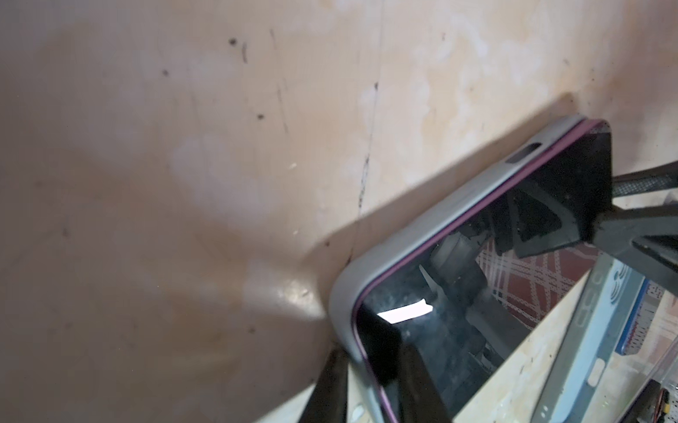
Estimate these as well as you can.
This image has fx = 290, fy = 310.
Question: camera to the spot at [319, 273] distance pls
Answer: 3.6 inches

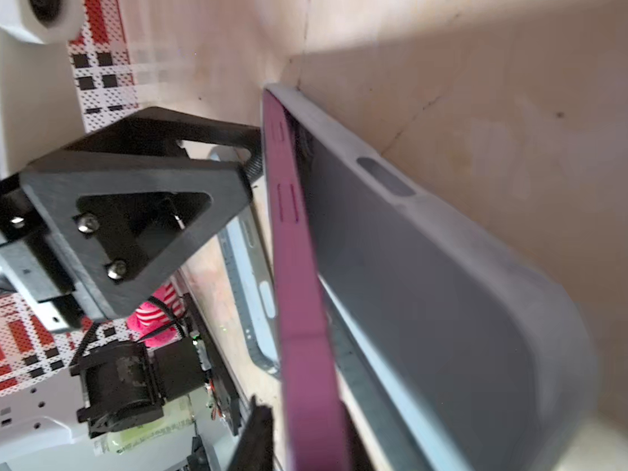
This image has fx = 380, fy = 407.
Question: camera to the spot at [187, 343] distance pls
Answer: 18.6 inches

